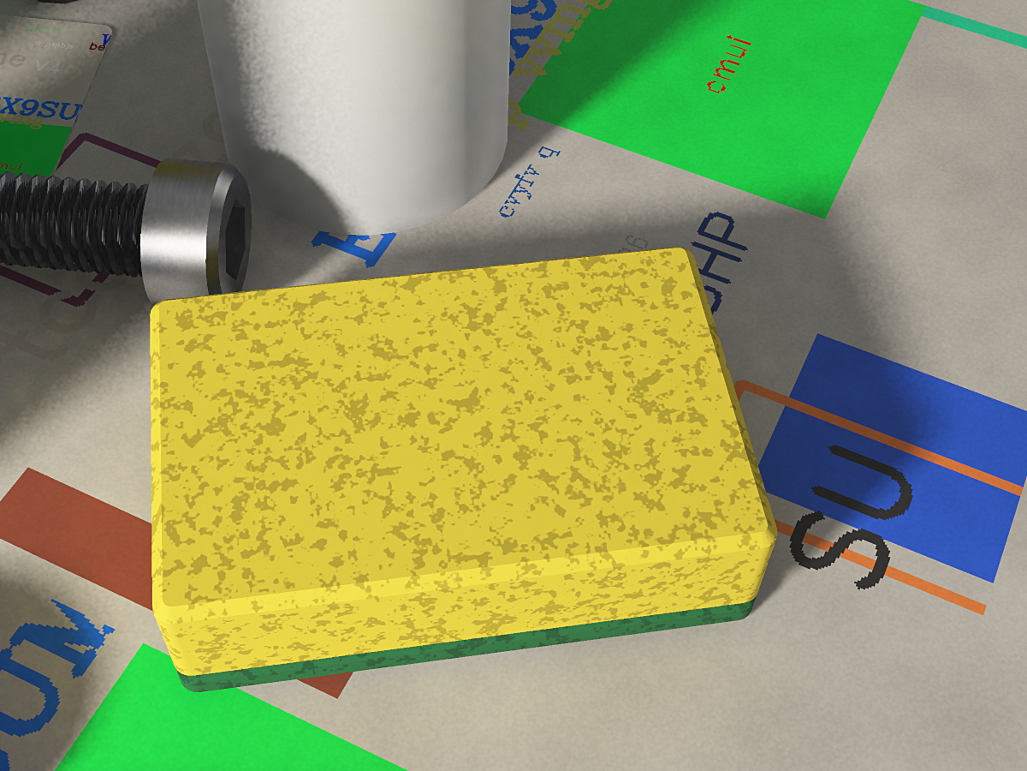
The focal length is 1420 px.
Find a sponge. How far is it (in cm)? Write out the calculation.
Location: (446, 468)
Endpoints: (152, 500), (744, 421)
Size in pixels = sqrt((744 - 152)^2 + (500 - 421)^2) = 597 px
Actual size: about 10.4 cm
Depth = focal length * actual size / size in pixels = 1420 * 10.4 / 597 = 24.7 cm
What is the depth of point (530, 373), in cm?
25.7
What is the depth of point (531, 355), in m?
0.260
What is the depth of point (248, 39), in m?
0.278
